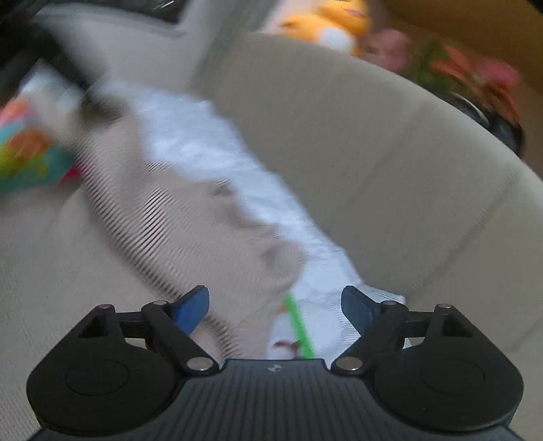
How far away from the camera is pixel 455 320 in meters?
0.072

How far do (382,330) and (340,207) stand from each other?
33.0cm

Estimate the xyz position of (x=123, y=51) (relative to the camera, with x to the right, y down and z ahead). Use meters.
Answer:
(-0.861, -0.992, 0.932)

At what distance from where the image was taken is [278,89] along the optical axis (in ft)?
1.624

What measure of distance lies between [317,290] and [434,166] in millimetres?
230

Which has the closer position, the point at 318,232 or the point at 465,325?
the point at 465,325

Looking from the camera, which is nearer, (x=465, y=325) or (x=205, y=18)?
(x=465, y=325)

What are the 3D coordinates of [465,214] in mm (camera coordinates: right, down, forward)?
(240, -22, 262)

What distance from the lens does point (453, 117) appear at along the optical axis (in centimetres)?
27.1

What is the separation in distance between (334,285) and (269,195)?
0.189 meters

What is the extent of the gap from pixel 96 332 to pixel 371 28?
1.132 m

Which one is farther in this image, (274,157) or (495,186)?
(274,157)

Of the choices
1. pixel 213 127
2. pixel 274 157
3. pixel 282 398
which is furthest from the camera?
pixel 213 127

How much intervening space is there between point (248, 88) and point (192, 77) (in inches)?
39.81

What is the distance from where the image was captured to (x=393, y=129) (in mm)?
332

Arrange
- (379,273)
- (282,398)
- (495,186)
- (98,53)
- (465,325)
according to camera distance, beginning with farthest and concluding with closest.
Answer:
(98,53), (379,273), (495,186), (465,325), (282,398)

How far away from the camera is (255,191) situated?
1.357 ft

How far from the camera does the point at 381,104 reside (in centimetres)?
34.5

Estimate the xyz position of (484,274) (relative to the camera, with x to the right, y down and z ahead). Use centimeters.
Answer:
(25.9, 5.5, 23.8)

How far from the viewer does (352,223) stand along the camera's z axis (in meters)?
0.376

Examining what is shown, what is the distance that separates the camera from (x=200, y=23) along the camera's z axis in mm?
1043

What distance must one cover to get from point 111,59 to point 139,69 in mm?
194

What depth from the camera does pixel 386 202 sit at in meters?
0.341
